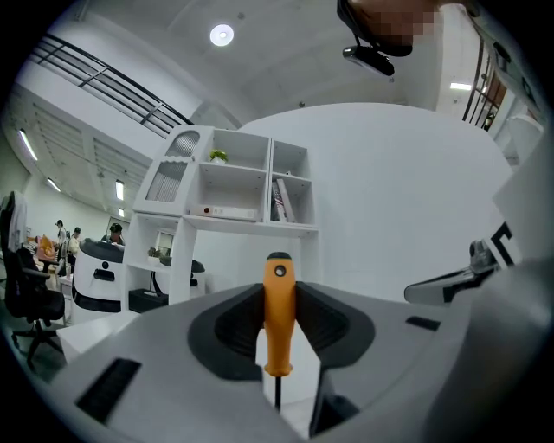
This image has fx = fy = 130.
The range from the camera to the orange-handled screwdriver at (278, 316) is 9.8 cm.
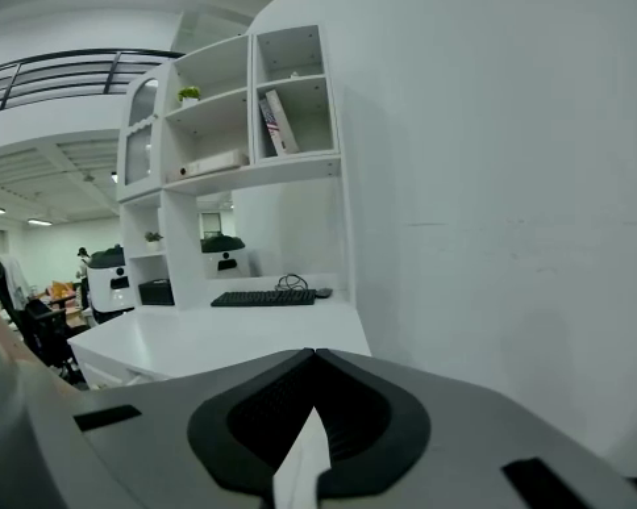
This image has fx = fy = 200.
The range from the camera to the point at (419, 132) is 62.5 cm.
